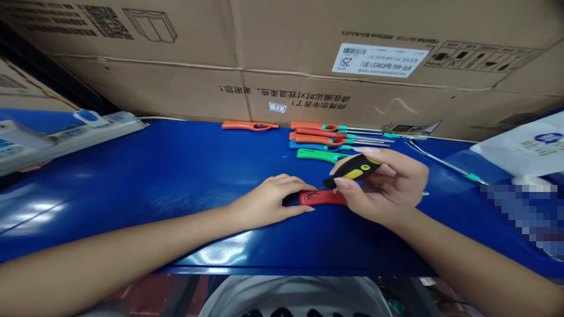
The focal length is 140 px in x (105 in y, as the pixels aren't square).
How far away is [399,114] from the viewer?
1.158ft

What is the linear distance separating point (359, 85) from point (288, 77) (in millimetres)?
143

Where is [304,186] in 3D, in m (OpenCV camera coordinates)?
(0.029, 0.060, 0.231)

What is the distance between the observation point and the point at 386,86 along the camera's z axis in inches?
11.11

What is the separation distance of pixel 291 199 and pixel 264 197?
0.262 ft

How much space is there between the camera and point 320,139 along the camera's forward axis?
0.34 meters

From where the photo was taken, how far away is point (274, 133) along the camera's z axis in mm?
396

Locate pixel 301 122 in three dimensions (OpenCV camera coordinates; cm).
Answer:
(4.0, -12.8, 38.0)

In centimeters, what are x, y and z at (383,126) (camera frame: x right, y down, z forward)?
(27.4, -12.0, 40.2)

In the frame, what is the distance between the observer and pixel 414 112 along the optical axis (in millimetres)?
346

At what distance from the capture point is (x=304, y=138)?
331 millimetres

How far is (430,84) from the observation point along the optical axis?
10.80 inches

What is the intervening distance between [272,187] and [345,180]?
0.365 feet

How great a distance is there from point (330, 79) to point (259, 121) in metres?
0.21

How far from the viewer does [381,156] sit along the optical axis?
10.6 cm

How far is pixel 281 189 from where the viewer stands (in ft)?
0.68
